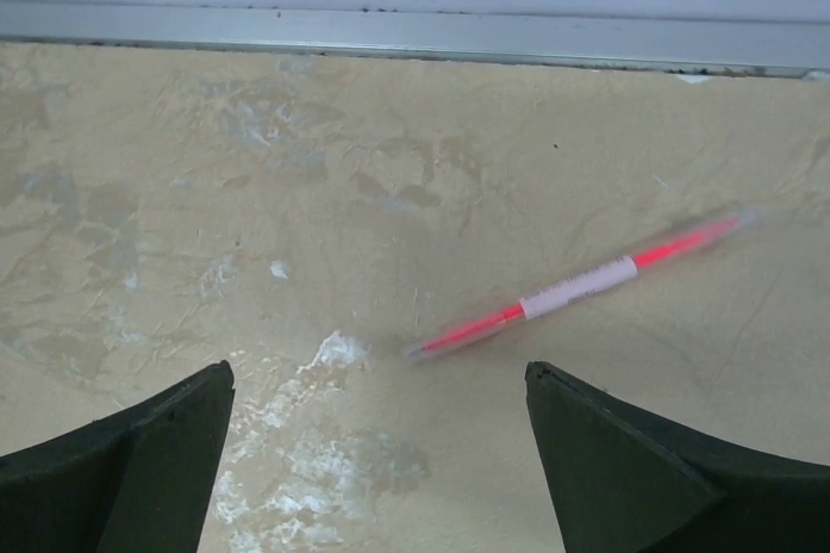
**Is the pink pen on the gripper's right or left side?**
Right

**Distance the end effector must still advance to come level with the pink pen? In centimetres, please.**
6.6 cm

